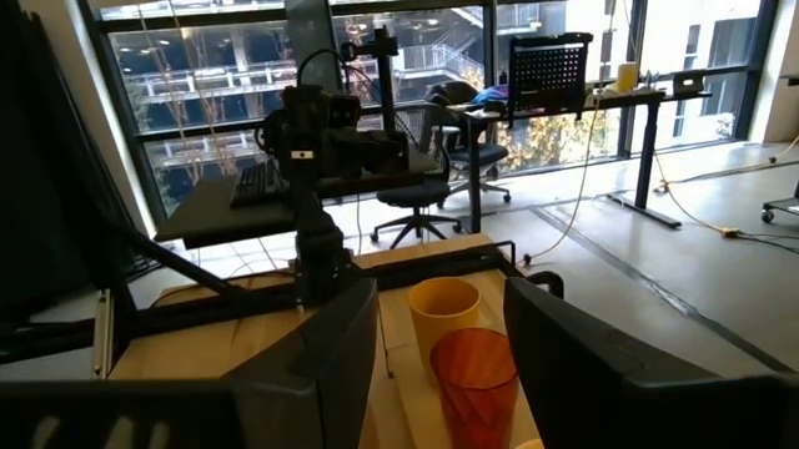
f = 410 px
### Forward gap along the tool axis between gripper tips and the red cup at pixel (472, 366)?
It's 25.4 cm.

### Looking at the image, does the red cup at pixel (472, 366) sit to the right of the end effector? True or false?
True

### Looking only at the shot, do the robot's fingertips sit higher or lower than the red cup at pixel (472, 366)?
The robot's fingertips are higher in the shot.

